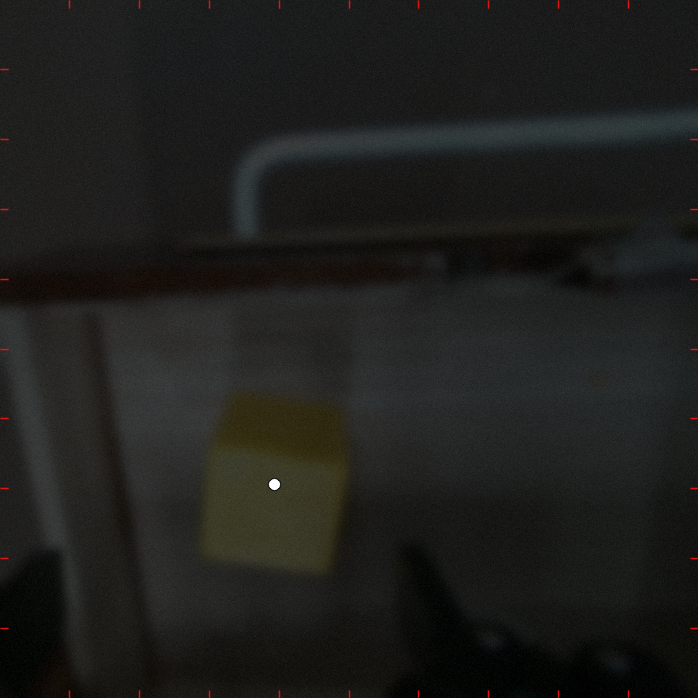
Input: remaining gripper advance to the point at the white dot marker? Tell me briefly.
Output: The point at the white dot marker: 4.5 centimeters.
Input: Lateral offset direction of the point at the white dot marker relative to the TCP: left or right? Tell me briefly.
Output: From what I can see, right.
